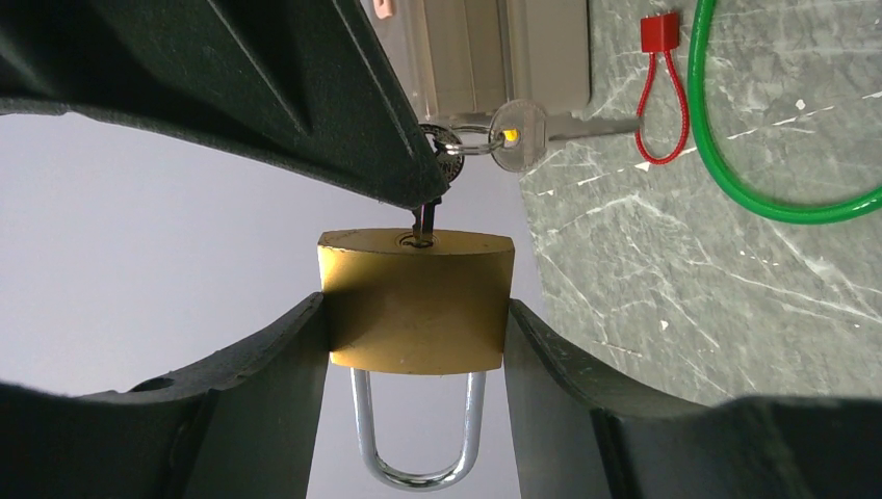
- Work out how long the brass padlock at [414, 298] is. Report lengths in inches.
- 2.2 inches
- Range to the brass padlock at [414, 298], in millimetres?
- 131 millimetres
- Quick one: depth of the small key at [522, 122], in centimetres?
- 12.5 centimetres
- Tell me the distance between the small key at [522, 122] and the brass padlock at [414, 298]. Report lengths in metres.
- 0.059 metres
